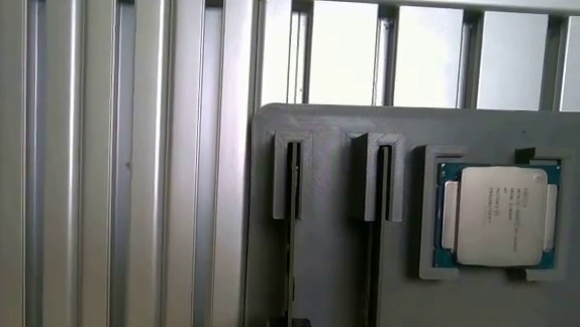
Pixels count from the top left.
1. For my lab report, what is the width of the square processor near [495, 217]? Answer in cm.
5.0
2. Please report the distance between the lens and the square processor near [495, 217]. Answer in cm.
16.6
